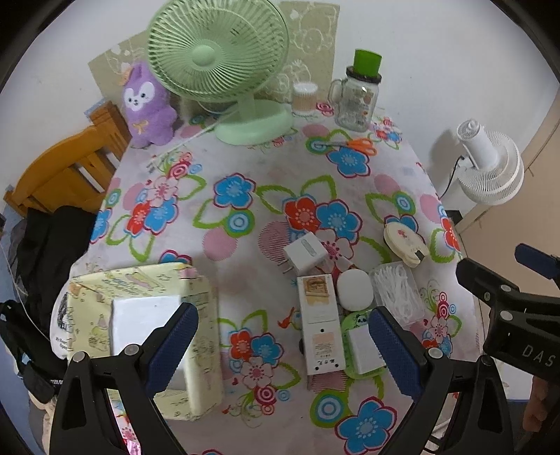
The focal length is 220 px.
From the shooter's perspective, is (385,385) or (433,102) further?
(433,102)

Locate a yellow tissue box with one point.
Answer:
[147,329]

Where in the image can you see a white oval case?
[354,289]

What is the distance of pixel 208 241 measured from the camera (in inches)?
12.14

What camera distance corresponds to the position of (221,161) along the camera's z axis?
380mm

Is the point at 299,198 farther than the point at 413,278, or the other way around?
the point at 299,198

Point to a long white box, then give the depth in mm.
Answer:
(319, 319), 238 mm

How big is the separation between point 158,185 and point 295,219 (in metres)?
0.279

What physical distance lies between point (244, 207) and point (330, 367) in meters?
0.258

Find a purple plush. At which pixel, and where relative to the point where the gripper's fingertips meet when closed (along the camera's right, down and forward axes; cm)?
[147, 105], offset (-29.2, -33.6, 19.4)

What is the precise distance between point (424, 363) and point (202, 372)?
0.590 ft

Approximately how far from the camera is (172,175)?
0.372 meters

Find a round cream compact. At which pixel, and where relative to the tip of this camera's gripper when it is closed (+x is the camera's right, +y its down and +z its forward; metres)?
[406,245], offset (0.178, -0.033, 0.142)

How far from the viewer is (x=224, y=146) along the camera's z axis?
40.0 cm

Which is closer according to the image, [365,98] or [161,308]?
[161,308]

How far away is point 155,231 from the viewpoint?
1.047 feet

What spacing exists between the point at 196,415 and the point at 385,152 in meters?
0.520

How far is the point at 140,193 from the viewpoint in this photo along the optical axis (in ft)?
1.168

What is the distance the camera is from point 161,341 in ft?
0.242

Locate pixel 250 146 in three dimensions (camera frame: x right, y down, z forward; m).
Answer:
(-0.063, -0.196, 0.395)

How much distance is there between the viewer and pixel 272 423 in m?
0.202

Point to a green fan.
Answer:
(224, 70)

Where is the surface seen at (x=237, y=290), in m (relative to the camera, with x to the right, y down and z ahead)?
(-0.059, 0.061, 0.278)
